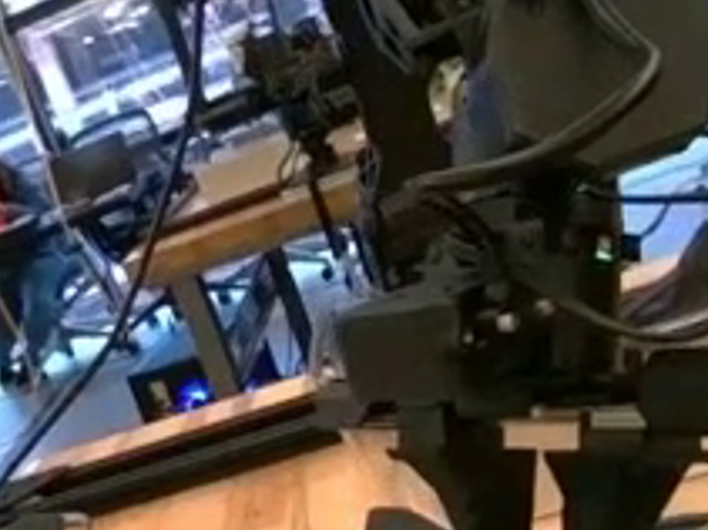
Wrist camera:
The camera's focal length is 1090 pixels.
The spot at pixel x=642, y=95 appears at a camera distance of 33 cm.
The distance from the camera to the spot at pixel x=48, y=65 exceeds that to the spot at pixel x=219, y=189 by 242 cm.
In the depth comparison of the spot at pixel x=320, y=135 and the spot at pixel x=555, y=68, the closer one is the spot at pixel x=555, y=68.
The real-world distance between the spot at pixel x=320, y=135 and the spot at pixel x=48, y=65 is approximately 292 cm.
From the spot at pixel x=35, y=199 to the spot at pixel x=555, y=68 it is 446 cm.
